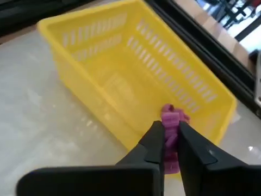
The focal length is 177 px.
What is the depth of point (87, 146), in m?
0.149
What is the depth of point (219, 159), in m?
0.062
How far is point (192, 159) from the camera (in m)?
0.068
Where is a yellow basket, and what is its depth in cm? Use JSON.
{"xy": [137, 71], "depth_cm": 20.9}
